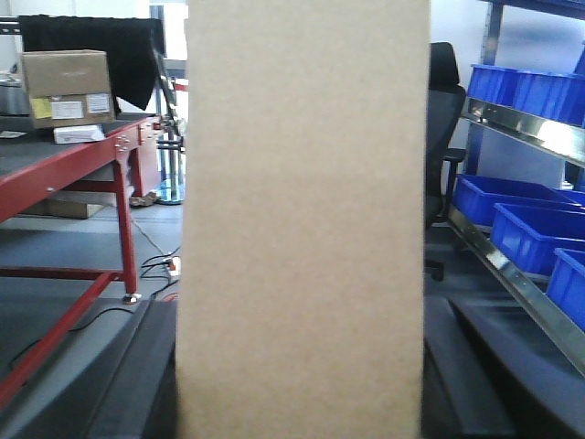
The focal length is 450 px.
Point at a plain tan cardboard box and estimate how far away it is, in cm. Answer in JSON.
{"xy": [305, 219], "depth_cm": 8.0}
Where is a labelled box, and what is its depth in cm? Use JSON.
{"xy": [67, 87], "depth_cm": 165.8}
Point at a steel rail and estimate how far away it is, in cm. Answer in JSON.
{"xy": [498, 265], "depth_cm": 187.3}
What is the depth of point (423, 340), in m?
0.083
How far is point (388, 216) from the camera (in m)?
0.080
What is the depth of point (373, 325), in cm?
8.0
